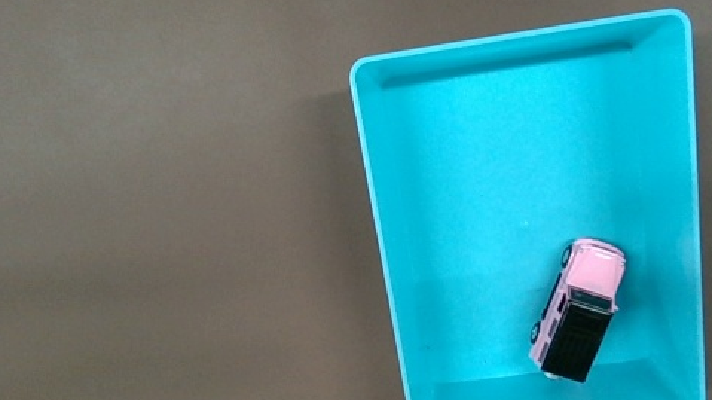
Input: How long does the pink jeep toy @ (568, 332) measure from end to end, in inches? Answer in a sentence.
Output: Based on the photo, the length of the pink jeep toy @ (568, 332) is estimated at 5.1 in.
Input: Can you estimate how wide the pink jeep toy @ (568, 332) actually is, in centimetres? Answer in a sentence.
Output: A grasp on the pink jeep toy @ (568, 332) requires a jaw opening of about 5.7 cm.
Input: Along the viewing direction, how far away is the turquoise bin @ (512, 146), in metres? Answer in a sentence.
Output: The turquoise bin @ (512, 146) is at a depth of 0.516 m.
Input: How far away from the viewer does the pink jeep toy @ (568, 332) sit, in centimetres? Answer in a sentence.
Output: The z-distance from the camera to the pink jeep toy @ (568, 332) is 49.6 cm.
